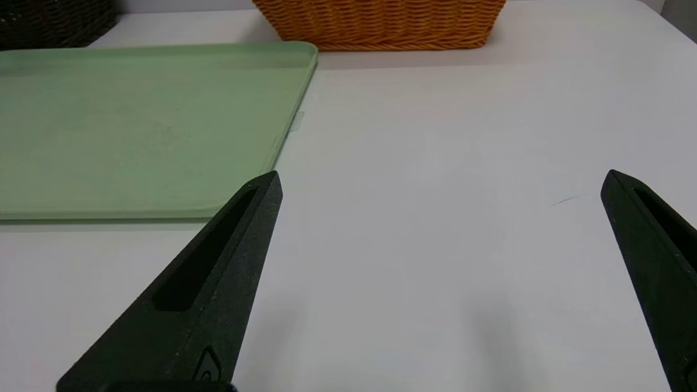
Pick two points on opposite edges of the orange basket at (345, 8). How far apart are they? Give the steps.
Physical size ~ 24.1 cm
Edges: (259, 9), (500, 9)
Size in pixels = 500 - 259 = 241 px
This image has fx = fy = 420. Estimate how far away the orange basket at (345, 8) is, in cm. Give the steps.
Distance from the camera = focal length * physical size / size in pixels = 420 * 24.1 / 241 = 42.0 cm
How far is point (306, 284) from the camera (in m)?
0.22
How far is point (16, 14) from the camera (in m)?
0.43
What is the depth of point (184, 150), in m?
0.32
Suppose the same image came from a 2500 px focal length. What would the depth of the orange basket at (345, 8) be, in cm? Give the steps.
Distance from the camera = focal length * physical size / size in pixels = 2500 * 24.1 / 241 = 250.0 cm
